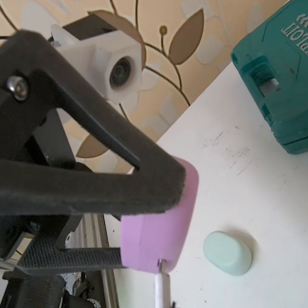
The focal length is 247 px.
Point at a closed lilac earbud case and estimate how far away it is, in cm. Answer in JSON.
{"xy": [155, 233], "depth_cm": 9.5}
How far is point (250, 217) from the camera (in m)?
0.313
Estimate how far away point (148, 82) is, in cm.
54.9
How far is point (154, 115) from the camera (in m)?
0.591
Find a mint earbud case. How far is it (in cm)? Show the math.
Position in the image: (227, 252)
Edge pixels: (219, 268), (235, 238)
Span in the image = sqrt((235 - 219)**2 + (268 - 238)**2) = 34 px
Real span ~ 3.8 cm
Depth = focal length * real span / span in the image = 247 * 3.8 / 34 = 27.6 cm
